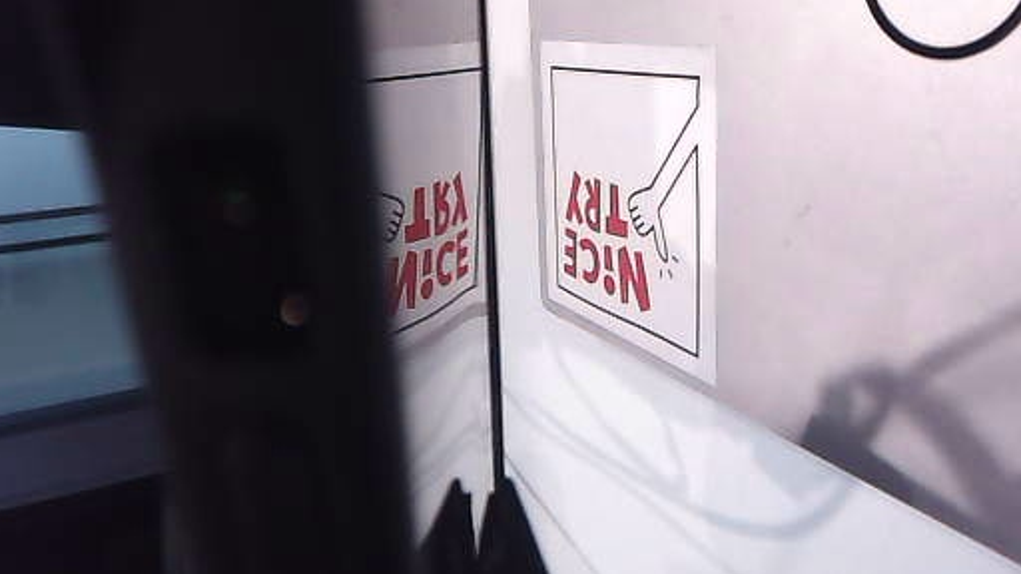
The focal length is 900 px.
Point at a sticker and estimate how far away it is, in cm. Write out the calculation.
Location: (631, 110)
Edges: (628, 46), (628, 339)
Apparent span = 339 - 46 = 293 px
True span: about 8.9 cm
Depth = focal length * true span / apparent span = 900 * 8.9 / 293 = 27.3 cm
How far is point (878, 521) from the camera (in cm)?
22.2
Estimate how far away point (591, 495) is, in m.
0.350
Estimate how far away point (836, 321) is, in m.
0.203
